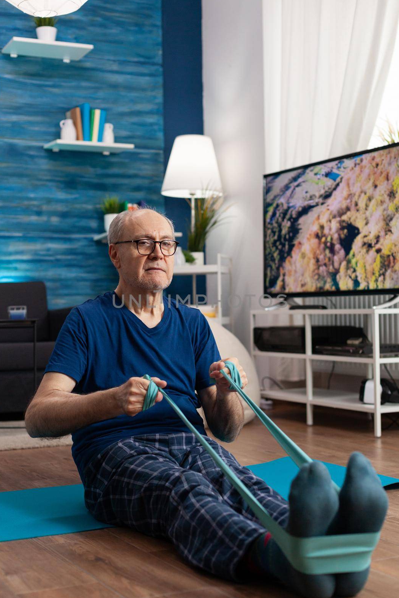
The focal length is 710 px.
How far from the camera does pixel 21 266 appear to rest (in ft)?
16.3

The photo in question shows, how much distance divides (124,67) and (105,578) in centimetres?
454

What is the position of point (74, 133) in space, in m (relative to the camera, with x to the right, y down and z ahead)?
(-0.88, -1.17, 4.98)

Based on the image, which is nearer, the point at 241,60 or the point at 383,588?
the point at 383,588

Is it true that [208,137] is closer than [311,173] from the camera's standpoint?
No

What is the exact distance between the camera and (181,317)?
201 centimetres

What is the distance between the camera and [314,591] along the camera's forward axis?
1255mm

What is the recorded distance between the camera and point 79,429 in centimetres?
187

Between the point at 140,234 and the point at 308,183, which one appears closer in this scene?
the point at 140,234

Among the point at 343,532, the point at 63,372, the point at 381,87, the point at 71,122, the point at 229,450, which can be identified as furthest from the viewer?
the point at 71,122

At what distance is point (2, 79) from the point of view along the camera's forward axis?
4928 mm

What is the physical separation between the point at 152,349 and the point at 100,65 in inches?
153

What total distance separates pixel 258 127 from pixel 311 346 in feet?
6.10

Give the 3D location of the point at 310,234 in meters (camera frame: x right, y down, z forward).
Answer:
(0.60, -0.35, 3.82)

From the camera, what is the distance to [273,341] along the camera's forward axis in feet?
13.0

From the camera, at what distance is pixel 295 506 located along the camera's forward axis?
47.0 inches

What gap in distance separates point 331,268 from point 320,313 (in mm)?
245

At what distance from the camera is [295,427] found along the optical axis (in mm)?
3620

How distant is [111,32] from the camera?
17.3 feet

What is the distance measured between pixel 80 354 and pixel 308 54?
317 centimetres

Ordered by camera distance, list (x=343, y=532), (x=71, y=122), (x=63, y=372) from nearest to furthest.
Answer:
(x=343, y=532) → (x=63, y=372) → (x=71, y=122)

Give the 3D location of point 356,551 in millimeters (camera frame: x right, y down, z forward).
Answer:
(273, 438, 1231)

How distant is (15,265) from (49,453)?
2.23 m
